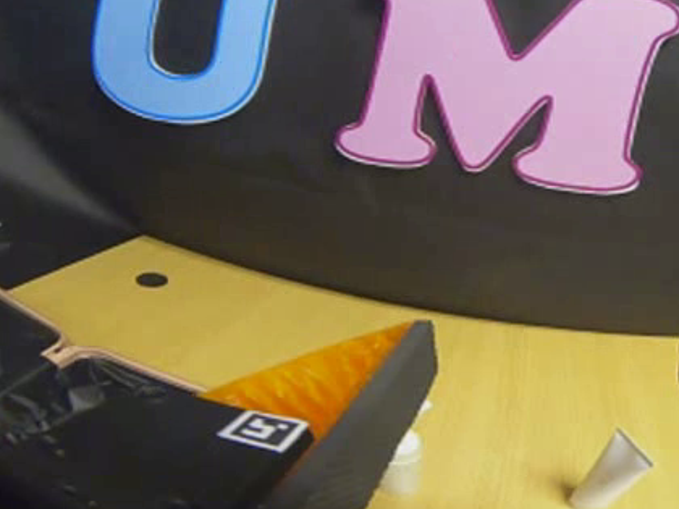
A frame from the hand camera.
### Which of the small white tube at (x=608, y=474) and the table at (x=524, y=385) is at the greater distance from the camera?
The table.

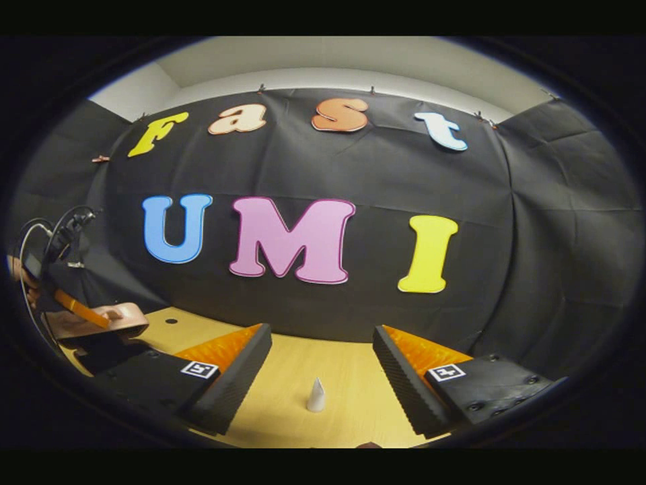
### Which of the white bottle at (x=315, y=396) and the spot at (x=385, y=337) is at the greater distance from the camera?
The white bottle at (x=315, y=396).

